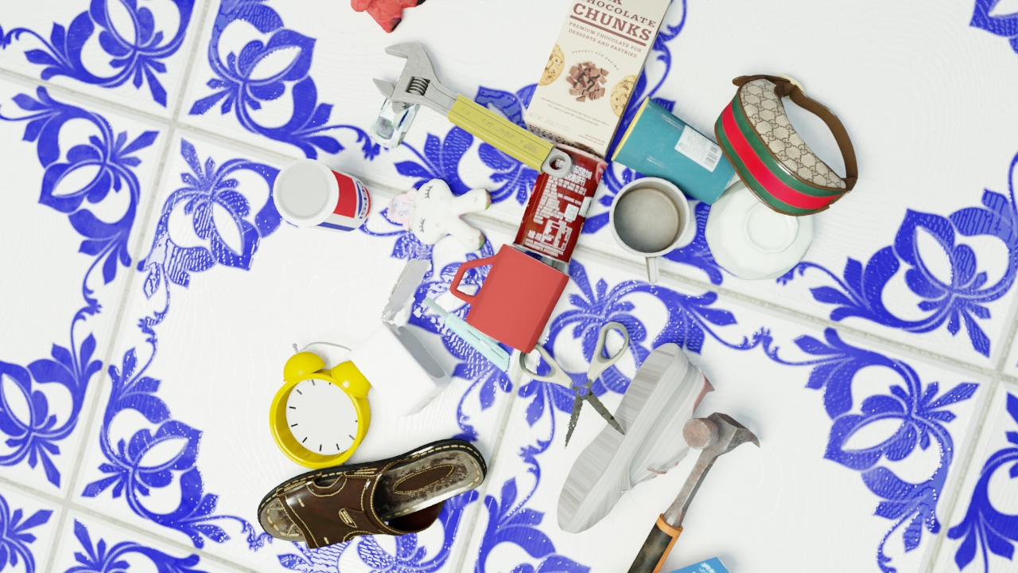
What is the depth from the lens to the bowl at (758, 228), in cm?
79.4
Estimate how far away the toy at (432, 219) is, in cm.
84.6
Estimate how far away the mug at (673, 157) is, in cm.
79.9
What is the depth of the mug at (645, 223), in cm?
80.3
